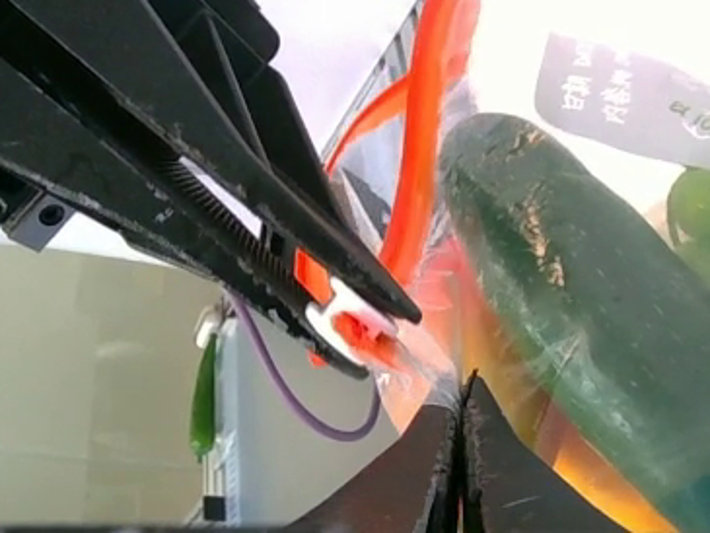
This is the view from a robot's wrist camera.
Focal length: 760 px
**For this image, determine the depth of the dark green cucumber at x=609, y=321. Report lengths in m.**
0.188 m

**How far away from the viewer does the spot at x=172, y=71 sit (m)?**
0.138 m

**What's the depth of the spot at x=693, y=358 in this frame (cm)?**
18.9 cm

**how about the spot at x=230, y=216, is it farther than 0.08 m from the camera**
Yes

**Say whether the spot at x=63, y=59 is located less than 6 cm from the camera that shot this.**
No

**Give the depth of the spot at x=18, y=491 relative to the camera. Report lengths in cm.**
177.8 cm

